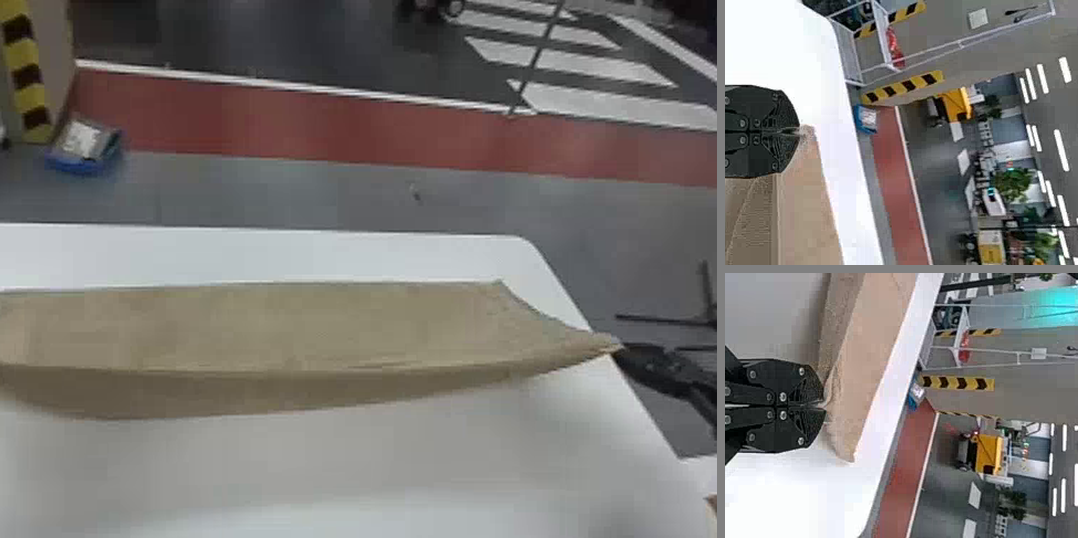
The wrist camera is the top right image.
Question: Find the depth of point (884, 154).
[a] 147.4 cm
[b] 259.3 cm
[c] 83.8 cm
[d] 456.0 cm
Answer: b

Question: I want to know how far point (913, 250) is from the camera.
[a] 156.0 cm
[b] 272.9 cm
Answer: b

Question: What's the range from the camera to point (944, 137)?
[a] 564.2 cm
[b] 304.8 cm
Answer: a

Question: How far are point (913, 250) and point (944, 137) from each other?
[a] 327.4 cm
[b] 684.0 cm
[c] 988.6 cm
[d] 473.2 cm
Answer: a

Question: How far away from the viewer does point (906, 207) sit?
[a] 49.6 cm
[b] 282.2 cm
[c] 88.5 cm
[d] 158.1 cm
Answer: b

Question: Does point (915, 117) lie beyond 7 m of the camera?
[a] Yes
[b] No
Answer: b

